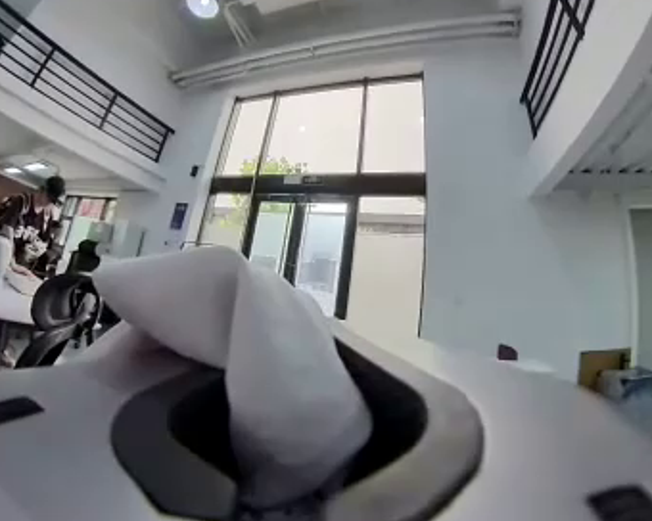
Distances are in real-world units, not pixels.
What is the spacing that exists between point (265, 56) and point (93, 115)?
3.129m

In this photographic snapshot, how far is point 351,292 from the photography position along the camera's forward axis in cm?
381.1

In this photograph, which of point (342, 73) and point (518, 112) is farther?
point (342, 73)

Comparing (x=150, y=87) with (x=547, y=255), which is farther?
(x=150, y=87)

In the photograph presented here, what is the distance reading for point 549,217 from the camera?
9.408ft

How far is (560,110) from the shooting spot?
73.50 inches

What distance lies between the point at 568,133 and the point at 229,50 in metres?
5.732

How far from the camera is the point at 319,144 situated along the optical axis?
163.71 inches

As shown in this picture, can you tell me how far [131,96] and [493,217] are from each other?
6080mm

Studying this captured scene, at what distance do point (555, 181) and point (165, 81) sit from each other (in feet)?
21.704

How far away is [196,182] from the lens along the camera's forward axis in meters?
4.562

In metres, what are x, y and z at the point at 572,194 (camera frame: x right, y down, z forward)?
(2.903, -0.593, 2.772)

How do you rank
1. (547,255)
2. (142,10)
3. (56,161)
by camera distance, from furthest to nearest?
(56,161), (142,10), (547,255)

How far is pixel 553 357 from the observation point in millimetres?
2767

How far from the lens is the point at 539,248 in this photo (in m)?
2.904

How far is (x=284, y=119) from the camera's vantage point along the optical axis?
4459 millimetres

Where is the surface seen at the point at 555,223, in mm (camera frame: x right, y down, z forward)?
(2622, -281, 2844)

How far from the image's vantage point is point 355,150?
12.941 ft

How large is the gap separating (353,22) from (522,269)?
4.459 meters

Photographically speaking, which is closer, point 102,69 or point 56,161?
point 102,69

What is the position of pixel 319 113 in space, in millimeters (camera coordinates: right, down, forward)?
(-96, -2357, 4244)

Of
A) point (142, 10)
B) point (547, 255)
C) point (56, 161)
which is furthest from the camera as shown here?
point (56, 161)

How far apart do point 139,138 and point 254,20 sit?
10.362 ft
